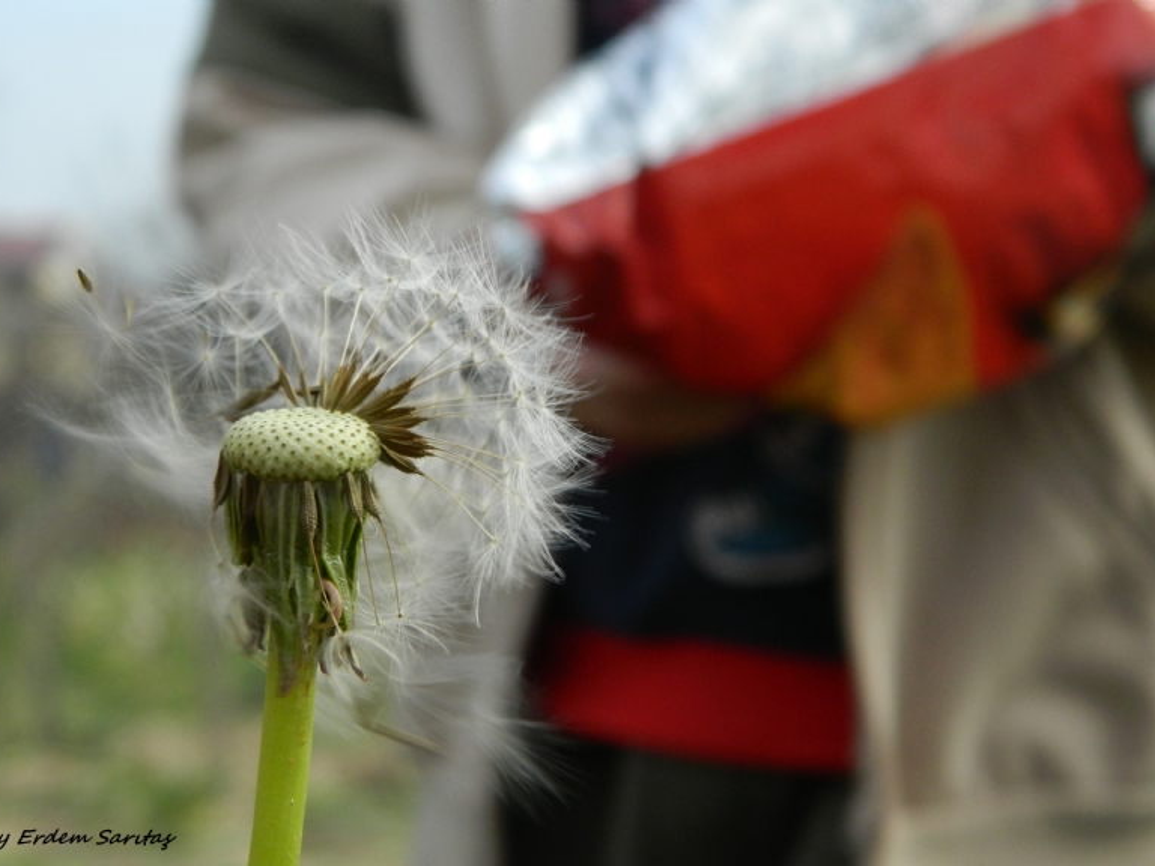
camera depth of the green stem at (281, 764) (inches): 5
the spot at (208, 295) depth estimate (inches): 6
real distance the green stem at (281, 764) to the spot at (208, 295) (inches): 2
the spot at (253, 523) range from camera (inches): 5
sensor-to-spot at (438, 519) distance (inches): 6
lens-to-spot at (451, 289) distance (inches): 5
